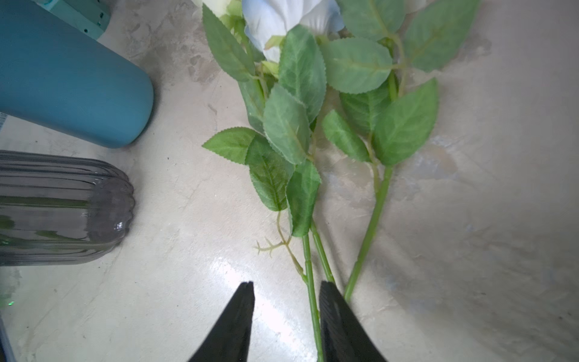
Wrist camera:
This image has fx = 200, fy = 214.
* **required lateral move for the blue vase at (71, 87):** Left.
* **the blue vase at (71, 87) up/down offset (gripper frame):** Up: 0.076 m.
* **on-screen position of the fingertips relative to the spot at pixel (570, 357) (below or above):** Above.
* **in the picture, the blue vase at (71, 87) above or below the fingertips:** Above.
